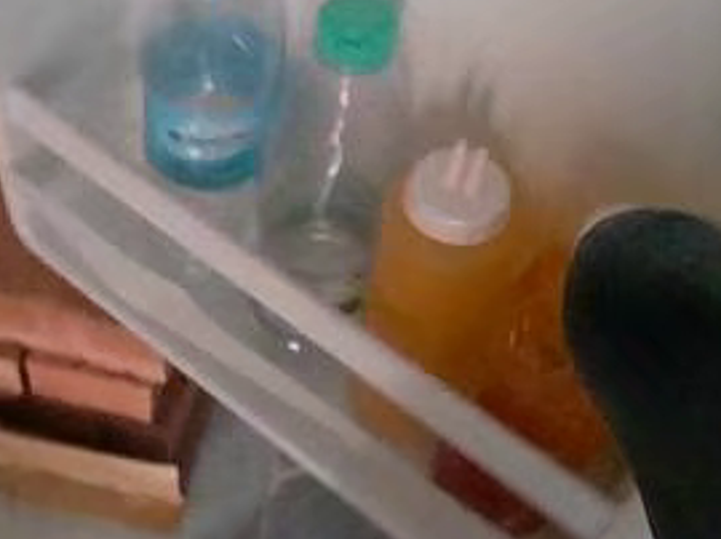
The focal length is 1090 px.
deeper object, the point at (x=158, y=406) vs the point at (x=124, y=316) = The point at (x=158, y=406)
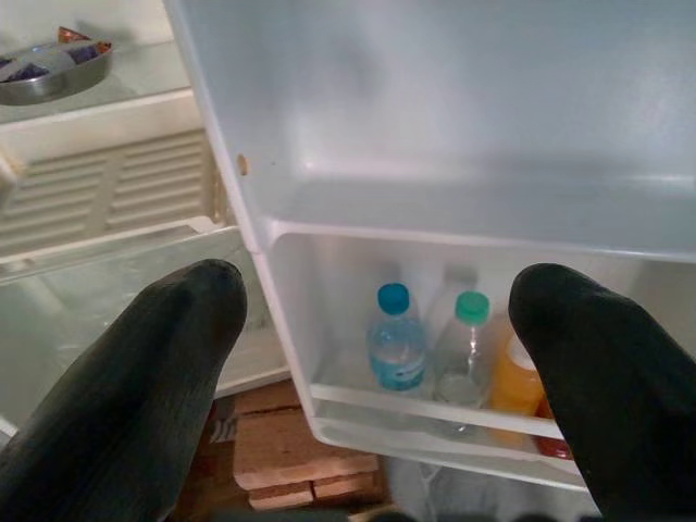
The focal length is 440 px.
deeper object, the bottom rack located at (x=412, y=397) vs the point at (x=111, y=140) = The point at (x=111, y=140)
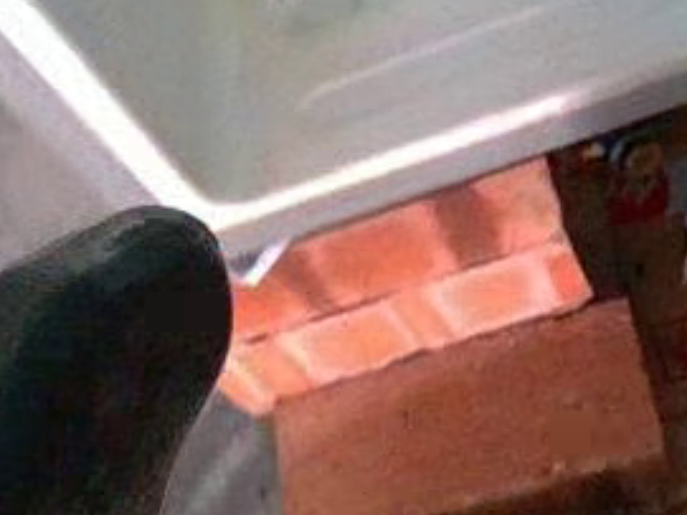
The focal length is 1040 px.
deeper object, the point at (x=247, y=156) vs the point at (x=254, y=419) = The point at (x=254, y=419)
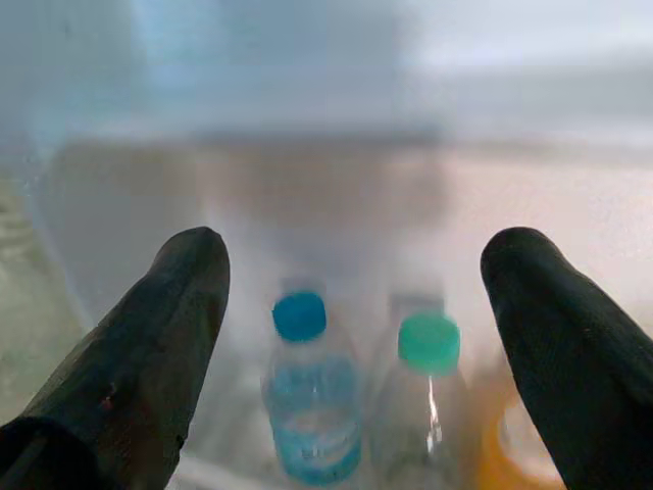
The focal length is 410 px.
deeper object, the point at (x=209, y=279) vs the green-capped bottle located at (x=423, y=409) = The green-capped bottle located at (x=423, y=409)
